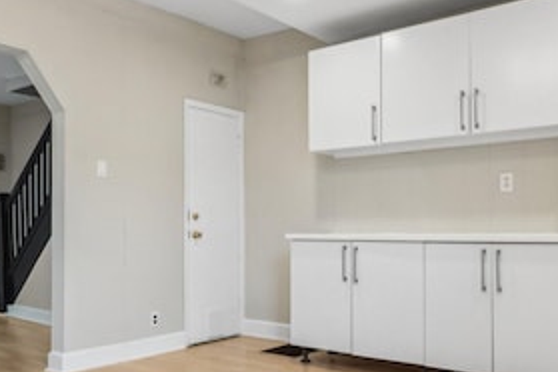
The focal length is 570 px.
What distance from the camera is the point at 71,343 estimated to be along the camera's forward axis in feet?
12.6

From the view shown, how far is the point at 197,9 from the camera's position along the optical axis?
4712 millimetres

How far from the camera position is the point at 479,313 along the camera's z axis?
343 cm

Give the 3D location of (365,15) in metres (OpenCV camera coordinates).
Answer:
(0.62, -1.24, 4.32)

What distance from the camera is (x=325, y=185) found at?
4.89 metres

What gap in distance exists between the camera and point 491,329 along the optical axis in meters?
3.38

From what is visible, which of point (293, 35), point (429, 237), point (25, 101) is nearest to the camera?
point (429, 237)

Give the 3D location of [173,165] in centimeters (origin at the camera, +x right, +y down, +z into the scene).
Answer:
(-90, -16, 477)

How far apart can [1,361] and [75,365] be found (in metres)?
0.79

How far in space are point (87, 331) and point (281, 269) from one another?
5.95ft

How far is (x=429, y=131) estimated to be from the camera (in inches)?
155

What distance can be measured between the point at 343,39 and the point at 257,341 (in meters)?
2.71

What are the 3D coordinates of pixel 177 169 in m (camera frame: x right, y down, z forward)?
(-0.87, -0.13, 4.80)

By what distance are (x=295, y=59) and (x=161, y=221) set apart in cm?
187

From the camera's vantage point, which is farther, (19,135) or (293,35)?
(19,135)

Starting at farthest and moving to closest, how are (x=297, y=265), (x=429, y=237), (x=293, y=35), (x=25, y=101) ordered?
(x=25, y=101), (x=293, y=35), (x=297, y=265), (x=429, y=237)

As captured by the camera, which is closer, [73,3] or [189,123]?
[73,3]

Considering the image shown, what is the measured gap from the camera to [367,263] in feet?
12.9

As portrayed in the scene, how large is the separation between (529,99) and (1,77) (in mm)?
5696

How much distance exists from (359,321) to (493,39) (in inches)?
80.2

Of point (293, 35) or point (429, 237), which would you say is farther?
point (293, 35)

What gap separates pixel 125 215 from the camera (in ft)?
14.3

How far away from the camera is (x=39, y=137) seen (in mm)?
7727
